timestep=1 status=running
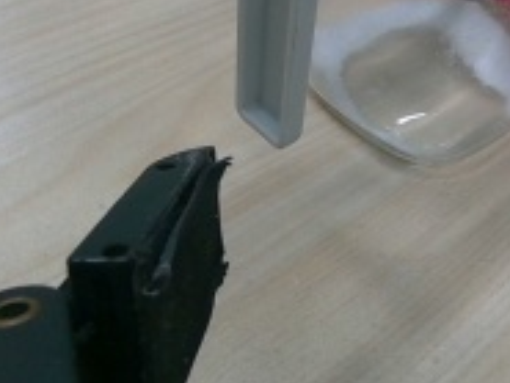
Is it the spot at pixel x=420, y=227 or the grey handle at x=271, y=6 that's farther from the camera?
spot at pixel x=420, y=227

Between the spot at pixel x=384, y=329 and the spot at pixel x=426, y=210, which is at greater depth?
spot at pixel x=426, y=210

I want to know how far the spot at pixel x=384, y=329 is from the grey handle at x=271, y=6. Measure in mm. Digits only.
85

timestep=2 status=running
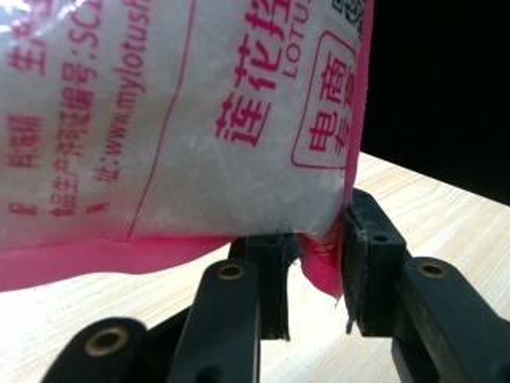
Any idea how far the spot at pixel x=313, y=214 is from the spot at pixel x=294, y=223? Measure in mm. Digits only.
5

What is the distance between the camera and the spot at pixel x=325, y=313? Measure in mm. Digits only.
190

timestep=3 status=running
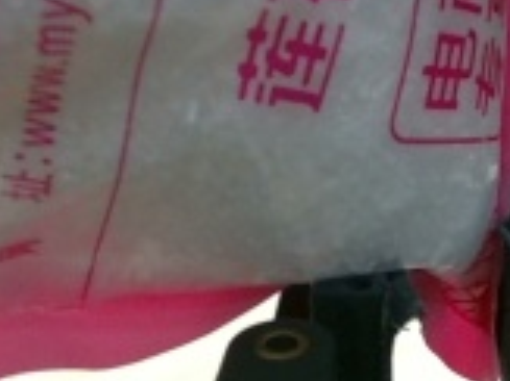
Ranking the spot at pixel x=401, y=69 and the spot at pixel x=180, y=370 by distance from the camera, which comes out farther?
spot at pixel x=180, y=370

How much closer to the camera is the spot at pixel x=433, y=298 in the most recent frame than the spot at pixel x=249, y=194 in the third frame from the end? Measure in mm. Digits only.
93

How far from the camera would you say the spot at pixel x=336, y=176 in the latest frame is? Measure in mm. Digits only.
74

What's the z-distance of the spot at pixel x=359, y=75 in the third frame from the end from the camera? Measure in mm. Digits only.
215

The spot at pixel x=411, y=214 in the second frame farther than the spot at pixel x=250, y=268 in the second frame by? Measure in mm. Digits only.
210

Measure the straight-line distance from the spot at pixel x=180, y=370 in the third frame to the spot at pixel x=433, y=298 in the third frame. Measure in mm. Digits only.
135

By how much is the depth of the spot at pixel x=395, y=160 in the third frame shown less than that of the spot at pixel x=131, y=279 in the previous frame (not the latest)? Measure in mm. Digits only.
137

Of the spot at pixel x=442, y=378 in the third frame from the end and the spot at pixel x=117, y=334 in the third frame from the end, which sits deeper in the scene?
spot at pixel x=442, y=378 in the third frame from the end

